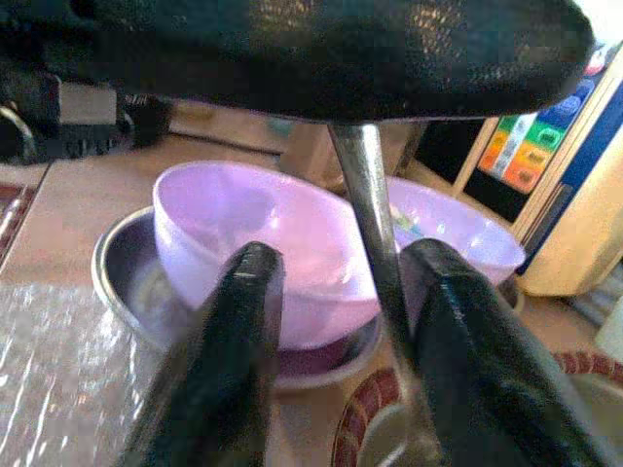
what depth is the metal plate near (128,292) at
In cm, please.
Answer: 19.5 cm
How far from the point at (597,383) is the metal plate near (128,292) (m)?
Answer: 0.357 m
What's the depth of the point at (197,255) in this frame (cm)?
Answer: 15.8 cm
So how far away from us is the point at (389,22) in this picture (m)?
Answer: 0.056 m
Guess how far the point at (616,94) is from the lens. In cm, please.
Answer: 29.5 cm
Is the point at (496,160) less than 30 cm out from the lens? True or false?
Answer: False
